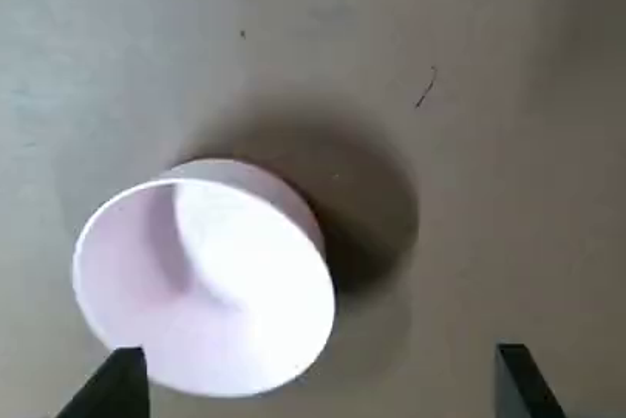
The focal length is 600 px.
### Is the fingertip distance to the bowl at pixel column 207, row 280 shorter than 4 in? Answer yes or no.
no

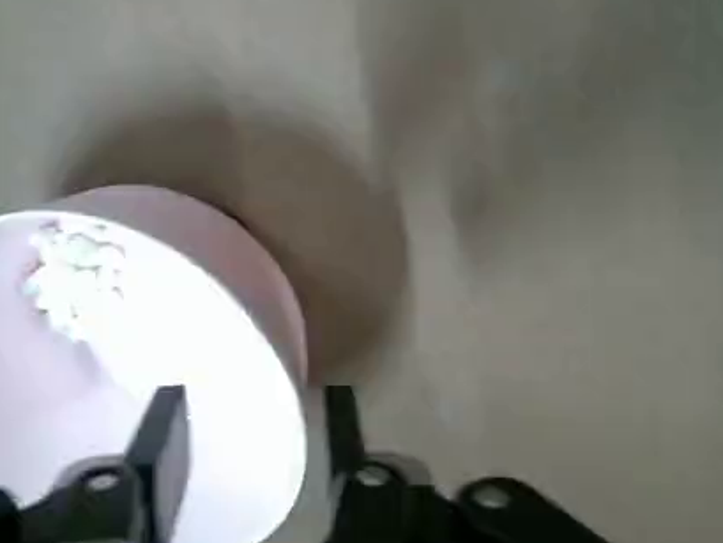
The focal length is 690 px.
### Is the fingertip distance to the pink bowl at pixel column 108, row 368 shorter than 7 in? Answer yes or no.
yes

